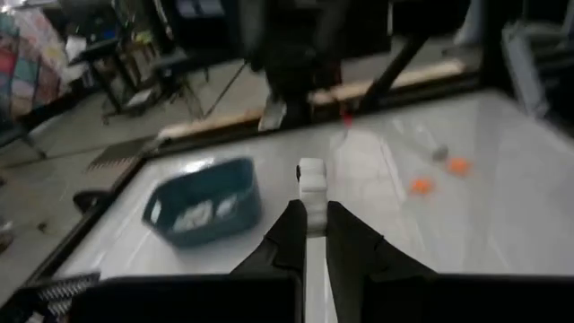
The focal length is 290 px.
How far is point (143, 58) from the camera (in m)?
4.435
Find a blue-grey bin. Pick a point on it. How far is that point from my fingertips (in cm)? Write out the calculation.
Where the fingertips would meet: pixel (316, 215), depth ≈ 11.0 cm
Blue-grey bin: pixel (228, 178), depth ≈ 44.3 cm
Forward = object depth - fingertip depth = 44.3 - 11.0 = 33.3 cm
Right of the fingertips ≈ -10.3 cm
Down from the fingertips ≈ 0.3 cm
Distance = √(forward² + right² + down²) = √(33.3² + (-10.3)² + 0.3²) = 34.9 cm
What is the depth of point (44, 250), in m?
1.955
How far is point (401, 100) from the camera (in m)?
0.532
